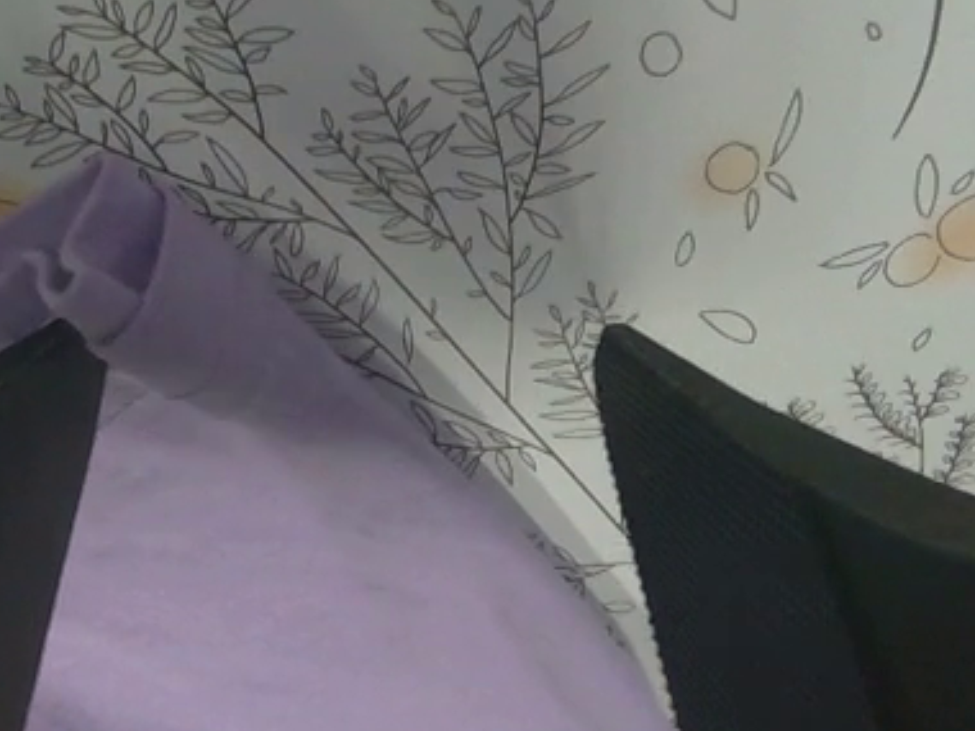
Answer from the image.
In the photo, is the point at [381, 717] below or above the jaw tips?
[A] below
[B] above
[A]
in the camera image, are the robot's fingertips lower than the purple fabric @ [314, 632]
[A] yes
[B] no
[B]
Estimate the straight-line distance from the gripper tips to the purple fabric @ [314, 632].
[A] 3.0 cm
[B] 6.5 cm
[B]
